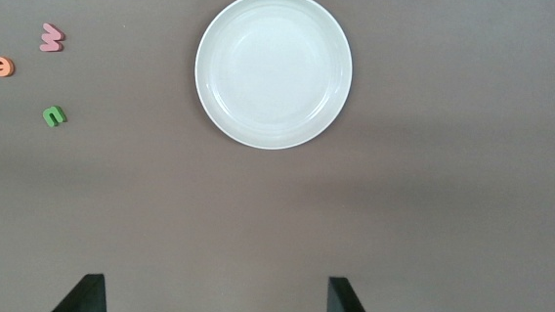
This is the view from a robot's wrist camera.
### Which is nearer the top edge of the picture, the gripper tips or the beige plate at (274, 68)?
the beige plate at (274, 68)

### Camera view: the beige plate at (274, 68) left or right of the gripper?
right

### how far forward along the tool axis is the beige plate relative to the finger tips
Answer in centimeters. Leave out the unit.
34.7

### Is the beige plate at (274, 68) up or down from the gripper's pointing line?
up

